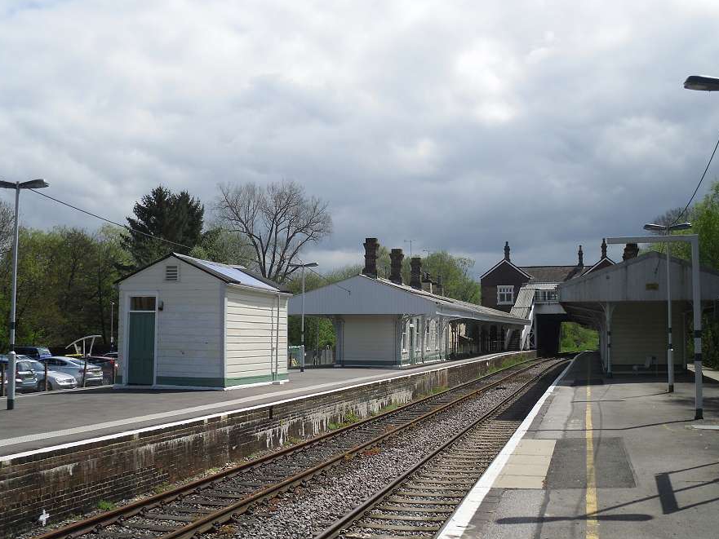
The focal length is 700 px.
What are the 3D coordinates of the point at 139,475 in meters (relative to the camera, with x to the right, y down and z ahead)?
(-3.01, 2.83, 9.63)

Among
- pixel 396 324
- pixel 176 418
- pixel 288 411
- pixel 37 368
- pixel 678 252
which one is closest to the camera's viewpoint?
pixel 176 418

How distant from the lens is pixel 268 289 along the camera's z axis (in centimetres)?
1990

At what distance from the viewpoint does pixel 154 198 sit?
5293cm

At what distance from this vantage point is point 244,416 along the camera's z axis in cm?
1253

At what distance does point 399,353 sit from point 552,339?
43546 mm

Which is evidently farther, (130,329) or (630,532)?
(130,329)

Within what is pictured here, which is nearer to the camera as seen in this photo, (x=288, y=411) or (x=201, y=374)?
(x=288, y=411)

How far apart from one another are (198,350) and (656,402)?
39.0 feet

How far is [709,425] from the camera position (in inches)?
533

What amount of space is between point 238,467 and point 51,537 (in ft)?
13.0

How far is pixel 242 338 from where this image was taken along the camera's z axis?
727 inches

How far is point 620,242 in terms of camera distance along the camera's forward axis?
15.7m

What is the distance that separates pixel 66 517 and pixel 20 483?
831 millimetres

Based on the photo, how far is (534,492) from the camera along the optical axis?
335 inches

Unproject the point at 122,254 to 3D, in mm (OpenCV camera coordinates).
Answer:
(-19630, -1265, 58602)

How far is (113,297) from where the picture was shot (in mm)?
53506

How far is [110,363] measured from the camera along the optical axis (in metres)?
29.0

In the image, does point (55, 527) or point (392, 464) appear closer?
point (55, 527)

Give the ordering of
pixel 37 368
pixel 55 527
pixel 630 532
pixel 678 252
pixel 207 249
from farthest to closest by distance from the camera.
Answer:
pixel 207 249 → pixel 678 252 → pixel 37 368 → pixel 55 527 → pixel 630 532

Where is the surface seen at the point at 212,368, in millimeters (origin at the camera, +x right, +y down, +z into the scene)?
(-3637, 2450, 17450)

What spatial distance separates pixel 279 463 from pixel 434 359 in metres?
31.4

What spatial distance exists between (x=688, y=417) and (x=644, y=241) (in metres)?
4.12
